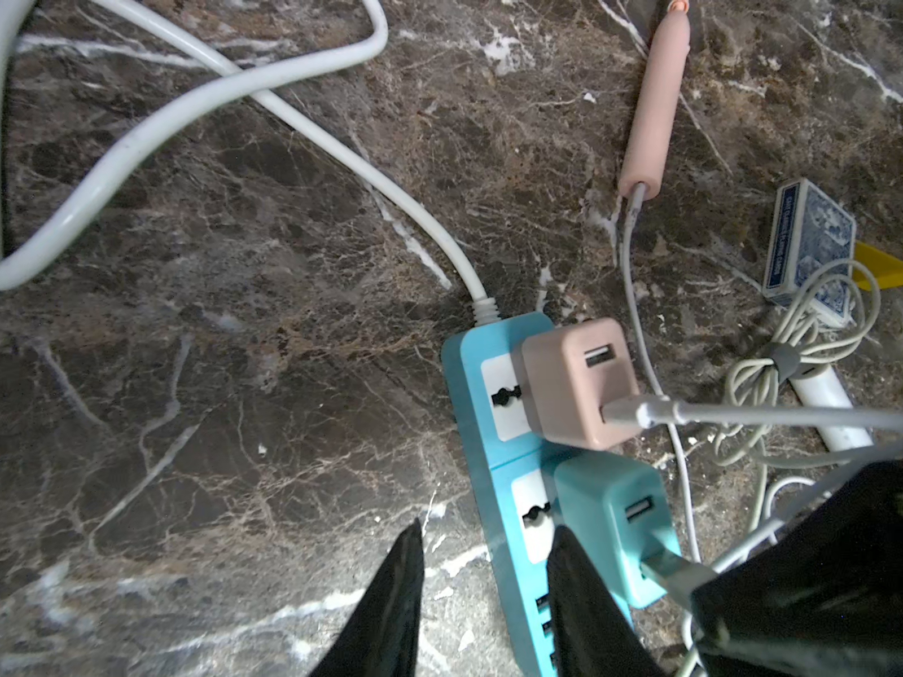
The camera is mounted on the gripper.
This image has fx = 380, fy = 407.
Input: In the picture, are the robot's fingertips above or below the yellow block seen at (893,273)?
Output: Below
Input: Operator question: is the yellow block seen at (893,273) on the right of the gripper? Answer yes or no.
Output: Yes
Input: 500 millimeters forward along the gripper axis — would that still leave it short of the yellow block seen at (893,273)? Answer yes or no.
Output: No
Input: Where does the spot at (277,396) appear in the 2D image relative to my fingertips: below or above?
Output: Above
